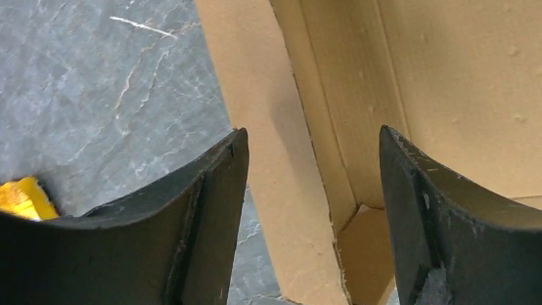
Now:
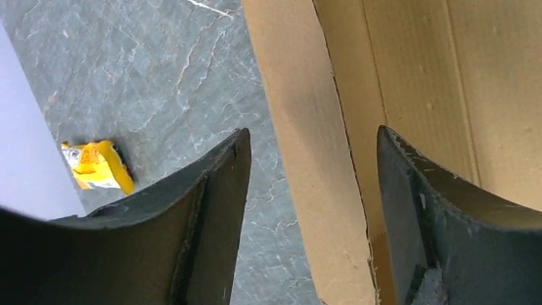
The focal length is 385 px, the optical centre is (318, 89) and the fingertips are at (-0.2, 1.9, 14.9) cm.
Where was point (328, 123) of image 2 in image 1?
[290, 120]
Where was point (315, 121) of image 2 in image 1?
[277, 120]
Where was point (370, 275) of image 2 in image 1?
[335, 257]
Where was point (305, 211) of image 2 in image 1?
[267, 209]
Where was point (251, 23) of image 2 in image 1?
[209, 33]
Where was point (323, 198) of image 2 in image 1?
[286, 193]
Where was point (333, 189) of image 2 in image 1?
[296, 182]
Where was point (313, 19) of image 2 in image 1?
[273, 23]
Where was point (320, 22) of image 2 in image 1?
[279, 26]
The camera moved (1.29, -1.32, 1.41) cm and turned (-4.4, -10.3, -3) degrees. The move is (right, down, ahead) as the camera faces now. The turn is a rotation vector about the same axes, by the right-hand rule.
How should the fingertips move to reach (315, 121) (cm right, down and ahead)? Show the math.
Same point in image 1: (277, 120)
Lens distortion: small
With the camera's turn undone = (277, 120) rotated by (4.4, 10.3, 3) degrees = (346, 90)
Shift in x = 346 - 315 = 31 px
Pixels from centre = 346 - 318 = 28 px
Depth = (focal length · move right - pixels from centre · move ahead) / shift = (385 · 1.29 - 28 · 1.41) / 31 = (496.65 - 39.48) / 31 = 457.17 / 31 = 14.7 cm
Right of the camera = (x - centre x) · depth / focal length = (315 - 318) · 14.7 / 385 = -0.1 cm
Down from the camera = (y - centre y) · depth / focal length = (121 - 89) · 14.7 / 385 = 1.2 cm
Offset = (right, down, depth) - fingertips = (-0.1, 1.2, 14.7) - (-0.2, 1.9, 14.9) = (0.1, -0.7, -0.2) cm
Would the fingertips close on that exact spot? yes
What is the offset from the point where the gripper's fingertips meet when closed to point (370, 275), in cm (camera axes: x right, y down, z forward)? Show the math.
Same point in image 1: (335, 257)
Lens distortion: small
With the camera's turn undone = (335, 257) rotated by (4.4, 10.3, 3) degrees = (396, 229)
Shift in y = 229 - 275 = -46 px
Pixels from centre = 229 - 89 = 140 px
Depth = (focal length · move down - pixels from centre · move ahead) / shift = (385 · (-1.32) - 140 · 1.41) / (-46) = (-508.2 - 197.4) / (-46) = -705.6 / (-46) = 15.3 cm
Right of the camera = (x - centre x) · depth / focal length = (370 - 318) · 15.3 / 385 = 2.1 cm
Down from the camera = (y - centre y) · depth / focal length = (275 - 89) · 15.3 / 385 = 7.4 cm
Offset = (right, down, depth) - fingertips = (2.1, 7.4, 15.3) - (-0.2, 1.9, 14.9) = (2.3, 5.5, 0.4) cm
Would the fingertips close on that exact spot? no
